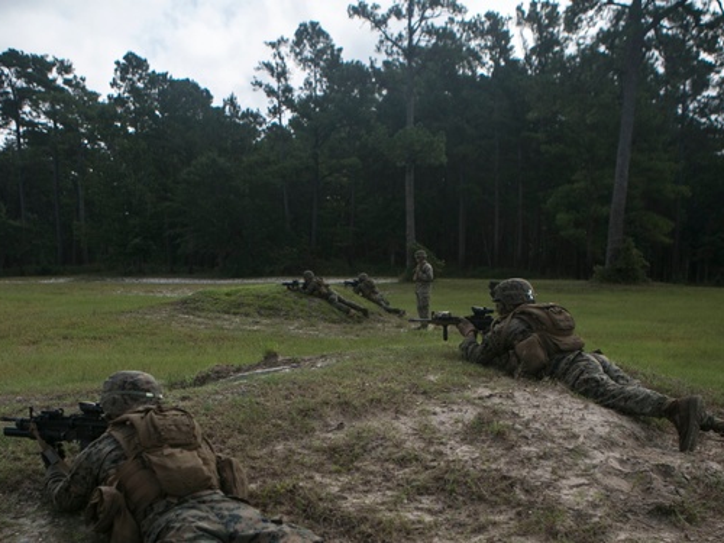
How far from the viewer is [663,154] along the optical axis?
40557 millimetres

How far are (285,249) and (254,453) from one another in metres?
48.3

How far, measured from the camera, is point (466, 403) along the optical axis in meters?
6.83

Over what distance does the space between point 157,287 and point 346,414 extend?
29.1 m

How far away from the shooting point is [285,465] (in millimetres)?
5341

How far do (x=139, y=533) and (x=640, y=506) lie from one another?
11.4ft

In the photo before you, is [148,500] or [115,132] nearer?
[148,500]

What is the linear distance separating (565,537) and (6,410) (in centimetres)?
534

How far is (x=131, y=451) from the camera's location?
13.3ft

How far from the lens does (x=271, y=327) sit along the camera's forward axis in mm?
17694

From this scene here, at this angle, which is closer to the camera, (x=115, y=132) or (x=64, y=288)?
(x=64, y=288)

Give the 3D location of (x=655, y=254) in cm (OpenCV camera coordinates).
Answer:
(2199, -130, 5243)

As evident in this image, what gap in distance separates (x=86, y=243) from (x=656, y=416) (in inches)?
2185

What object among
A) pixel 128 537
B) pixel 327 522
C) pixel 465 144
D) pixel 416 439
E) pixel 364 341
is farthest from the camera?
pixel 465 144

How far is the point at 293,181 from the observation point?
56.2 m

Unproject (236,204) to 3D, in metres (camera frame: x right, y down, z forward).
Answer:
(-9.52, -5.06, 52.49)

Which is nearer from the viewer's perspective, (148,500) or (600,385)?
(148,500)

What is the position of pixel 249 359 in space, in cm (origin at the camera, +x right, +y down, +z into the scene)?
(-202, 159, 1244)

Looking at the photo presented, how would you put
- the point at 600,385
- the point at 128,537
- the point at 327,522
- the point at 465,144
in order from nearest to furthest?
the point at 128,537, the point at 327,522, the point at 600,385, the point at 465,144

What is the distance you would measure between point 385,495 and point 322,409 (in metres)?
1.59

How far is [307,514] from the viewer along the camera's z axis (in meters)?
4.71

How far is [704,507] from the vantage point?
520 centimetres

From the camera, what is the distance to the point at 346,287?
24119mm
